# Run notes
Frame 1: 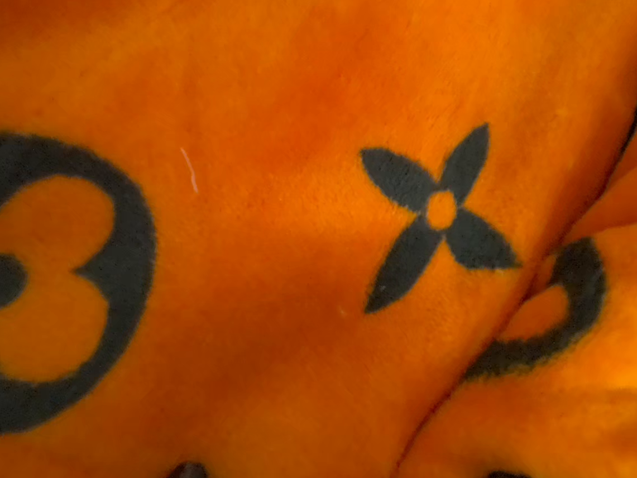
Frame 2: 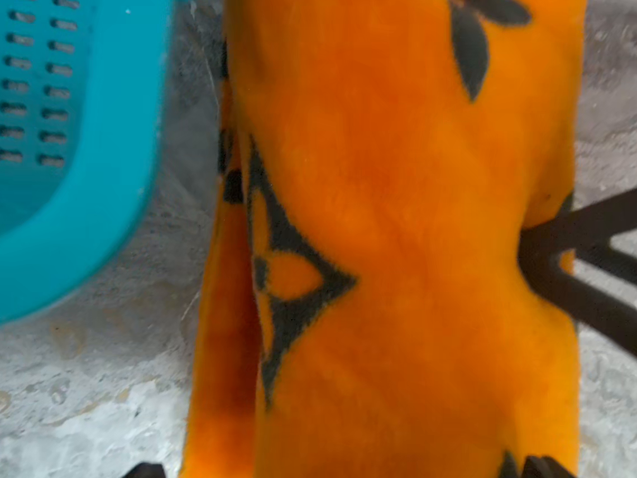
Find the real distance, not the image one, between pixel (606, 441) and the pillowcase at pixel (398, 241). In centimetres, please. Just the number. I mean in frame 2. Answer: 19.6
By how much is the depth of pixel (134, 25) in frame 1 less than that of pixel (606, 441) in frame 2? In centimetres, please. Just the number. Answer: 9.4
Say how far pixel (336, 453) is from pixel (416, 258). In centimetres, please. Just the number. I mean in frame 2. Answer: 5.2
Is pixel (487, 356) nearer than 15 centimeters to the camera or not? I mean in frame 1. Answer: Yep
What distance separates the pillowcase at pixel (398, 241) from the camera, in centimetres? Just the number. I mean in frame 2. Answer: 9.5
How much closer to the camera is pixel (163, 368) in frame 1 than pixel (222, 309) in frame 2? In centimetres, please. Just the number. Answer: 5.9
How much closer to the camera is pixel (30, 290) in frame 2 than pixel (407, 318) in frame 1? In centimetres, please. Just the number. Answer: 3.0
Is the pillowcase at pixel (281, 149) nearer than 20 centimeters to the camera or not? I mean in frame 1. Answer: Yep
